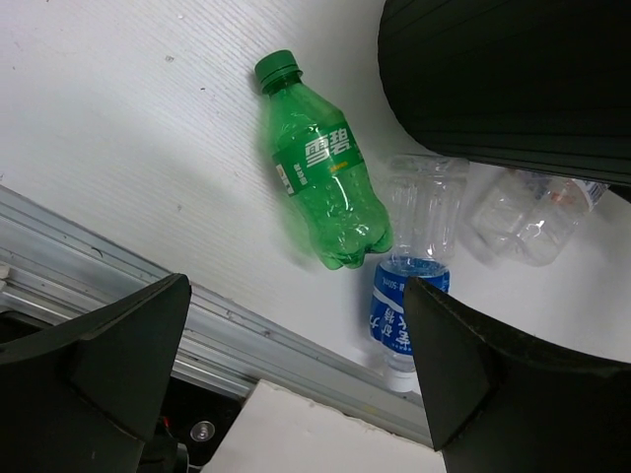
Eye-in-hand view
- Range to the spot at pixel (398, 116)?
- 32.2 cm
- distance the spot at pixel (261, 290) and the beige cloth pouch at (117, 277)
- I can't answer that: there isn't a beige cloth pouch in the photo.
